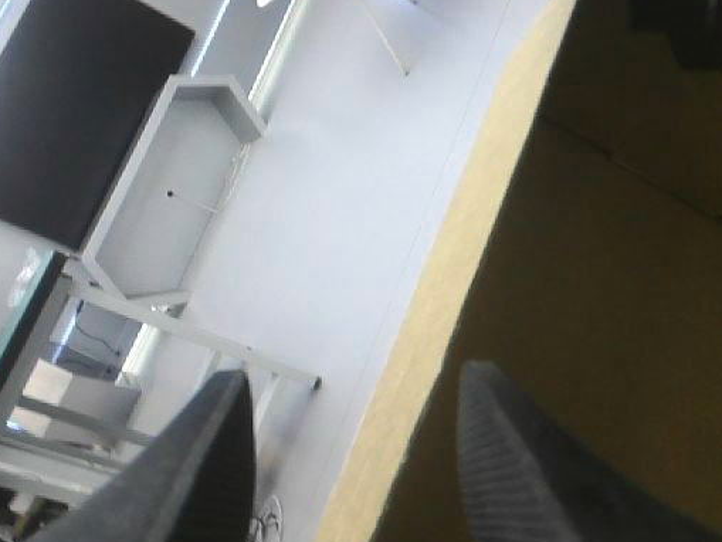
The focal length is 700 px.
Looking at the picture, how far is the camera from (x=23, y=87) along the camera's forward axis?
4392 millimetres

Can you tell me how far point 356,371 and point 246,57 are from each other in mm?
3215

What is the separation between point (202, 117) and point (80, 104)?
2.551 ft

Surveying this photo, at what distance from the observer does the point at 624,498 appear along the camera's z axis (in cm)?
7.8

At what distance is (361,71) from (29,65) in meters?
2.305

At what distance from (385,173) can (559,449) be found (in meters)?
2.776

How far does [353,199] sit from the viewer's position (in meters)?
3.015

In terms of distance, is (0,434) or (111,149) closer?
(0,434)

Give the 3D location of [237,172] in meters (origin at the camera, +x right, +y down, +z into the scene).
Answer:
(-0.851, -0.681, 4.790)

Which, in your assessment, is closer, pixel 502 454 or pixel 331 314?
pixel 502 454

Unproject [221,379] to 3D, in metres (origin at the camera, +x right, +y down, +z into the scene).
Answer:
(-0.022, 0.017, 0.112)

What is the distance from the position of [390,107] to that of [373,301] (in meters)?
0.980

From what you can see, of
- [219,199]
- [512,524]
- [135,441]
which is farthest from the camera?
[219,199]

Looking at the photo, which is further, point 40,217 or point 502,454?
point 40,217

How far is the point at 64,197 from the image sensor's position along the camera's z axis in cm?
448.7

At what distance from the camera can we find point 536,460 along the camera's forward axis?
86 mm

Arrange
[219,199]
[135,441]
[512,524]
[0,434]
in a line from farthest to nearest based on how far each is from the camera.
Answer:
[219,199], [135,441], [0,434], [512,524]

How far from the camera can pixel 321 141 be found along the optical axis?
143.47 inches

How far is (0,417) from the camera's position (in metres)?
2.113

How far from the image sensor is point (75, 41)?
449.3 centimetres

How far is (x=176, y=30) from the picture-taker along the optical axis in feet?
15.535

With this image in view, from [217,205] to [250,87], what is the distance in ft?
2.927

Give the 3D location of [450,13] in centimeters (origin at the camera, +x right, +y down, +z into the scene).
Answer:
(37.4, -108.1, 290.3)
